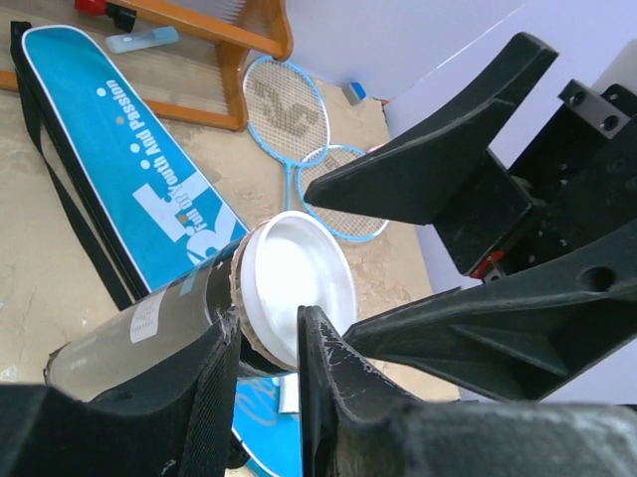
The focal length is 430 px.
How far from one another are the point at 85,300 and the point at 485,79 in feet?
1.536

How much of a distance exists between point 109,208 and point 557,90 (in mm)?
801

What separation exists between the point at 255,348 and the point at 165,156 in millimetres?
483

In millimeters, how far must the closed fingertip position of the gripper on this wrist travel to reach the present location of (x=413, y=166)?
100

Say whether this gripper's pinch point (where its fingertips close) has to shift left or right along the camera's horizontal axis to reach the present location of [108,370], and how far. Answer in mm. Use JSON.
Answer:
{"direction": "left", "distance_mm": 109}

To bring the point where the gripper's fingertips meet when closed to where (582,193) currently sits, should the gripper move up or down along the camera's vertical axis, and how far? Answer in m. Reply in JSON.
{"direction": "up", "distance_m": 0.044}

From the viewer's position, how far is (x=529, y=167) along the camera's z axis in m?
0.200

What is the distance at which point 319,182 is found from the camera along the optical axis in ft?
0.655

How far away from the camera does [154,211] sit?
556mm

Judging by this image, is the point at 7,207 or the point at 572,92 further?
the point at 7,207

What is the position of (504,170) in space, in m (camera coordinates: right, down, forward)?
(0.085, -0.031, 0.199)

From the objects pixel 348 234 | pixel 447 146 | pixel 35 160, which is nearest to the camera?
pixel 447 146

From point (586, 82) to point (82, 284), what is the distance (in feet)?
2.875

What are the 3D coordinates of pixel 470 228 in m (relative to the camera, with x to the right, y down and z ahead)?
(0.074, -0.005, 0.212)

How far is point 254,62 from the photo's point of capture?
2.601 feet

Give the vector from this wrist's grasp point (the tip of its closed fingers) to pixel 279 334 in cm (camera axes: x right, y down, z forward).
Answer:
(0.0, 0.8, 0.6)

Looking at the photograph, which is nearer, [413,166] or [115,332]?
[413,166]

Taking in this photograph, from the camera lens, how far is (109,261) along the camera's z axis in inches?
19.88

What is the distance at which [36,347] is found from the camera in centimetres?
43.2

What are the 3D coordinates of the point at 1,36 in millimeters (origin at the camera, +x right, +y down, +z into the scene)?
(-383, -245, 498)

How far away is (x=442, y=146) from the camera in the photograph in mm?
197

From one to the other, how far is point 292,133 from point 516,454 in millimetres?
800

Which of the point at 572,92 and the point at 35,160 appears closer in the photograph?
the point at 572,92

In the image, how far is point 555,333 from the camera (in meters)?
0.158

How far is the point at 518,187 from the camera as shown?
0.191m

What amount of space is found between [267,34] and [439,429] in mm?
675

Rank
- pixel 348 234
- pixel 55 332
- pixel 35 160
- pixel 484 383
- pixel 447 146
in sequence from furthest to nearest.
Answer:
1. pixel 348 234
2. pixel 35 160
3. pixel 55 332
4. pixel 447 146
5. pixel 484 383
